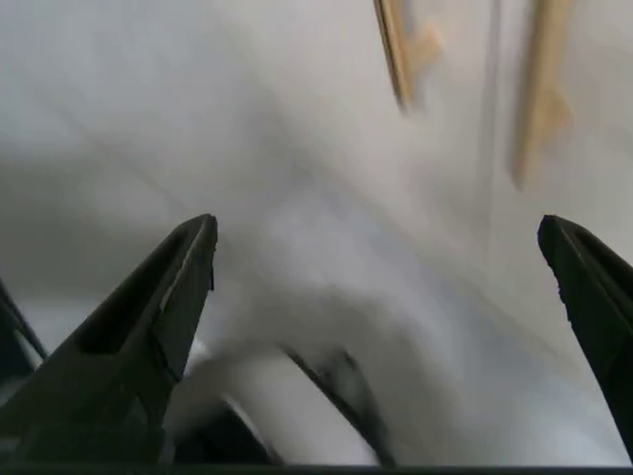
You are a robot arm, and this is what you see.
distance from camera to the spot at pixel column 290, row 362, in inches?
About 21.1 in
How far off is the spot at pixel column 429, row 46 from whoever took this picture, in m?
About 0.228 m
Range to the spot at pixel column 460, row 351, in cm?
About 68.2 cm
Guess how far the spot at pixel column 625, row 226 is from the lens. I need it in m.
About 0.196 m
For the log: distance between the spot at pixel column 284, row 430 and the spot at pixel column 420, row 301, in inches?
About 13.5 in
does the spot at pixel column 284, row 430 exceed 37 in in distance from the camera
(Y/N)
N
